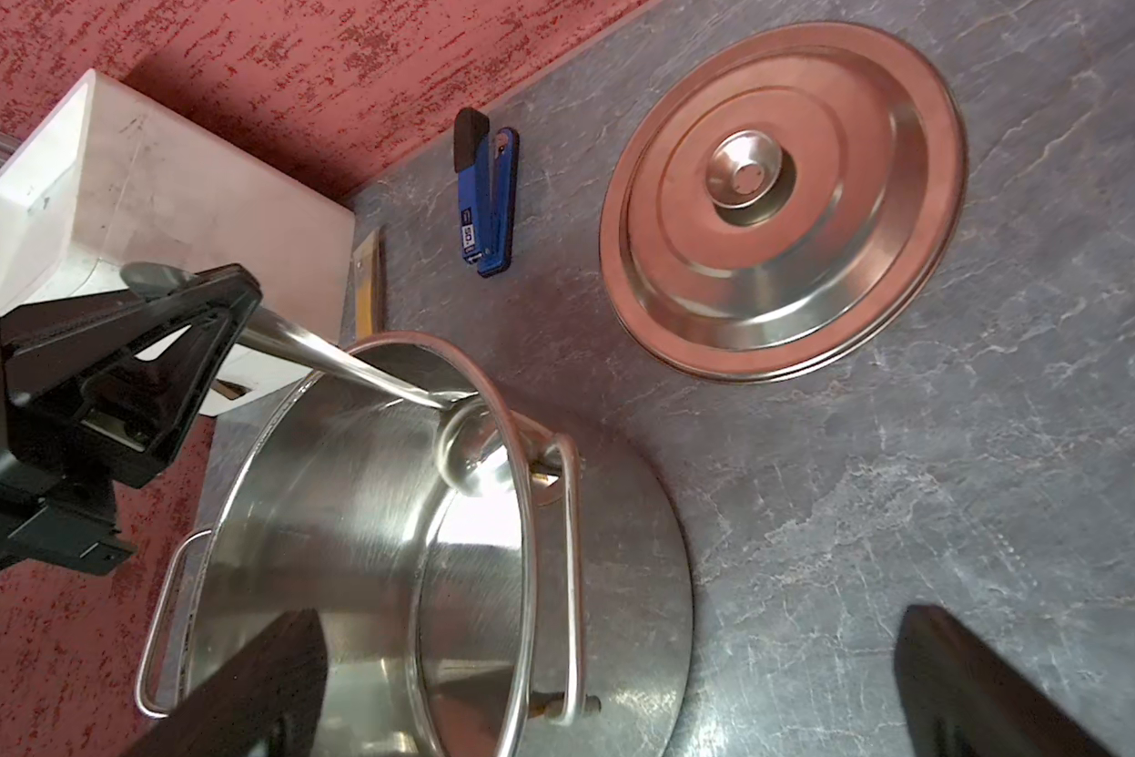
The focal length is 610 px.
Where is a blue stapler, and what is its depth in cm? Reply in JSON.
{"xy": [487, 154], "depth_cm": 58.9}
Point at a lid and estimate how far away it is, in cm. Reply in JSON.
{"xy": [785, 196], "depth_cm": 41.0}
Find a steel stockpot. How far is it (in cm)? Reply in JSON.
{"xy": [475, 537], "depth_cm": 47.4}
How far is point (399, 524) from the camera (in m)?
0.47
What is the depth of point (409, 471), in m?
0.47
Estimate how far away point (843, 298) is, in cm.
37.7
